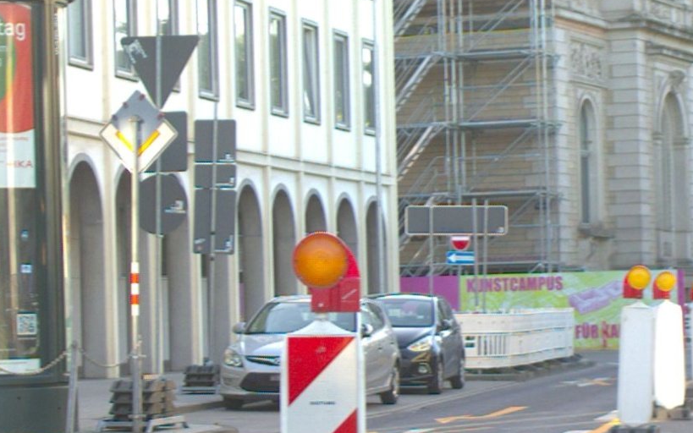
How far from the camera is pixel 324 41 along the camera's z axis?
6212cm

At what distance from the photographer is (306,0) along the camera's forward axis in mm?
61260

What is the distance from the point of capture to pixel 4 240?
1045 inches

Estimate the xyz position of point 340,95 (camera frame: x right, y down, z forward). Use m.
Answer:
(-0.12, -2.65, 63.94)

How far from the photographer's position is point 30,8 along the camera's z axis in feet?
87.5

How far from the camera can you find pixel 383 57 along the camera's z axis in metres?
67.1

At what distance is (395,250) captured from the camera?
69.6 meters

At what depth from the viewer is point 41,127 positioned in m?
26.7

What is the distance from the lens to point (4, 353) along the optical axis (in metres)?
26.5

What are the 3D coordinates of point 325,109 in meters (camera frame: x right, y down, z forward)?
(-0.46, -2.27, 62.09)

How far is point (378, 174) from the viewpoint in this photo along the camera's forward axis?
66.3m
